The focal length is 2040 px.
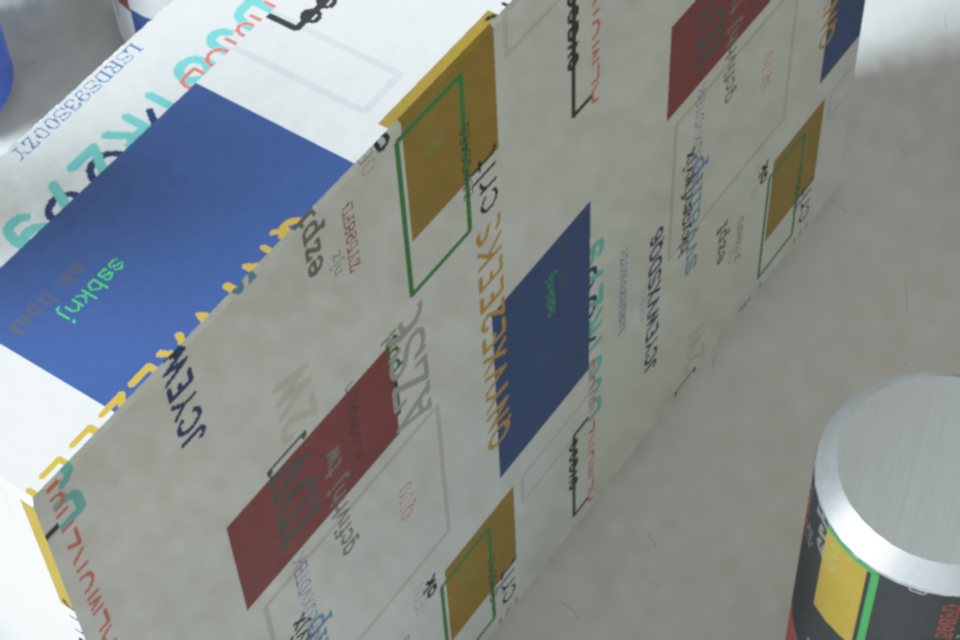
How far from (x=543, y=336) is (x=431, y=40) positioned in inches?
4.45

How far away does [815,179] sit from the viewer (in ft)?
1.97

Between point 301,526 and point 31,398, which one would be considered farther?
point 301,526

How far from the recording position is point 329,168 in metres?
0.35

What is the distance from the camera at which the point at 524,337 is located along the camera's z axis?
18.08 inches

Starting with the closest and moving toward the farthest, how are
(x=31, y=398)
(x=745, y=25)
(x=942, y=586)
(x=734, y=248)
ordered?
(x=31, y=398) → (x=942, y=586) → (x=745, y=25) → (x=734, y=248)

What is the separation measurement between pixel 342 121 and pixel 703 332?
9.21 inches

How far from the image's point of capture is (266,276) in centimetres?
34.5

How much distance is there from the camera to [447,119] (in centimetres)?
37.7

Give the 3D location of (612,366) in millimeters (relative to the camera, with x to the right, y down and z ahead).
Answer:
(34, 12, 521)

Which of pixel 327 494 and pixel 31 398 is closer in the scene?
pixel 31 398

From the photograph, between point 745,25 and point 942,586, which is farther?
point 745,25

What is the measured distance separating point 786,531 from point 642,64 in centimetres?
16.2

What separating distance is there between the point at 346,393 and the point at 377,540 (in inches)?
2.26

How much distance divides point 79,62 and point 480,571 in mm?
259

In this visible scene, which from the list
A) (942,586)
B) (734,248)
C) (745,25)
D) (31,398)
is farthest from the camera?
(734,248)

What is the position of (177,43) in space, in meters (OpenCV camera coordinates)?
(-0.056, -0.051, 0.375)

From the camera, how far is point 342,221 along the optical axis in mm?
359

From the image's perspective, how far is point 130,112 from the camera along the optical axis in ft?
1.20

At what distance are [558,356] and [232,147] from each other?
14.5cm

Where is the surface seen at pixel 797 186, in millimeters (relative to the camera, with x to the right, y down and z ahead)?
(92, -39, 589)

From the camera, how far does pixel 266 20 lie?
0.38 metres

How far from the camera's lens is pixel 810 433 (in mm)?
571
